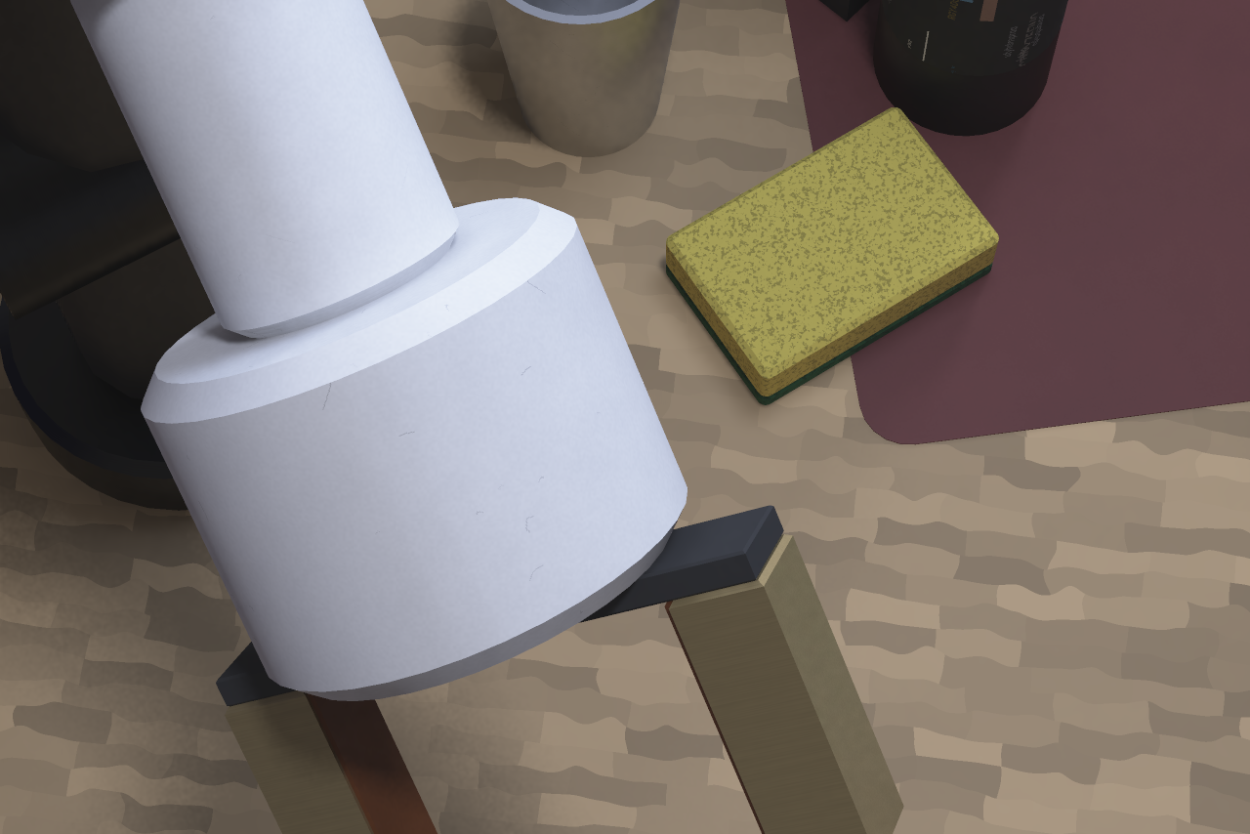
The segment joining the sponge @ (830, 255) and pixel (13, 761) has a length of 0.300 m.
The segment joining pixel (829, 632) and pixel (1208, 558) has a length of 0.399 m.
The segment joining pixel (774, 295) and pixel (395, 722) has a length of 0.180 m.
